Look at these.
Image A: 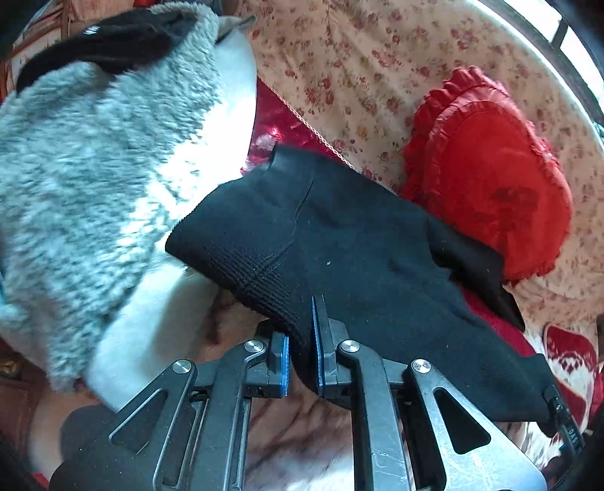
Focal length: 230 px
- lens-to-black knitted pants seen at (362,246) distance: 0.20 metres
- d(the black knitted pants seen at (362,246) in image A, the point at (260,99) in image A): 0.25 metres
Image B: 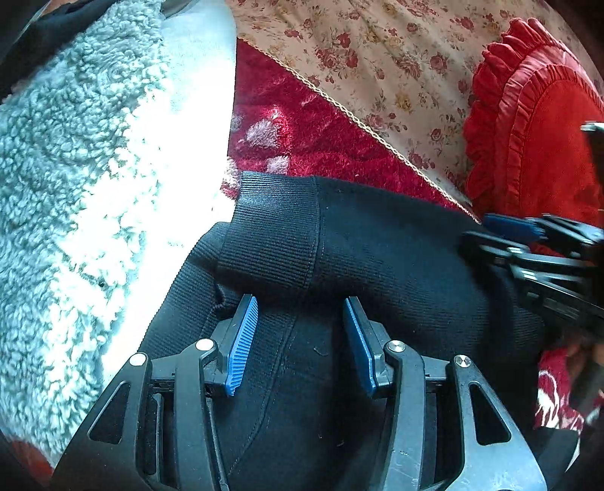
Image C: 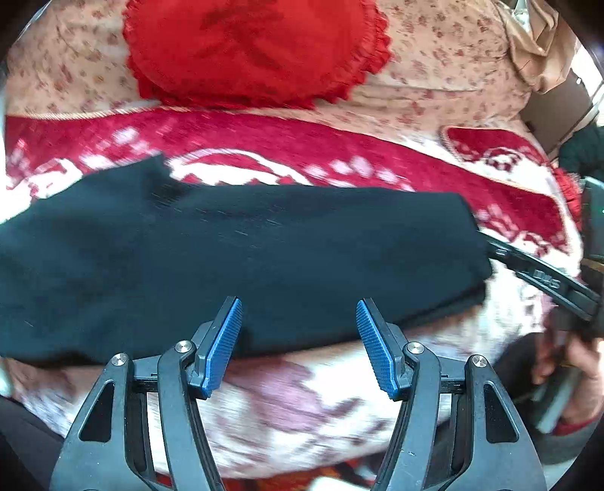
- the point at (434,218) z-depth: 0.19 metres
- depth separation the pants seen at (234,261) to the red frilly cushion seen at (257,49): 0.08 metres
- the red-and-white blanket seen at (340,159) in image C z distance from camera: 0.24 metres
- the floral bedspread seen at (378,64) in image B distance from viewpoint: 0.23 metres
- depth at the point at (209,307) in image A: 0.17 metres
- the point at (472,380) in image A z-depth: 0.16 metres
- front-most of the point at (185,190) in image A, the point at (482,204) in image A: The point at (185,190) in image A
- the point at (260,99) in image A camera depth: 0.28 metres
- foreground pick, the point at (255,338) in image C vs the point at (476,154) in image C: The point at (255,338) in image C
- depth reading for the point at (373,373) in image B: 0.07 metres
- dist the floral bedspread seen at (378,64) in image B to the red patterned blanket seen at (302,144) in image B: 0.20 metres
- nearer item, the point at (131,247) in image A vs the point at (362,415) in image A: The point at (362,415) in image A
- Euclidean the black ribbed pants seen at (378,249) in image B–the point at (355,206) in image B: 0.03 metres
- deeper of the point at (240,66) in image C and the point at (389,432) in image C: The point at (240,66) in image C
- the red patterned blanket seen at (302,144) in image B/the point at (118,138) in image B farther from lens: The red patterned blanket seen at (302,144) in image B
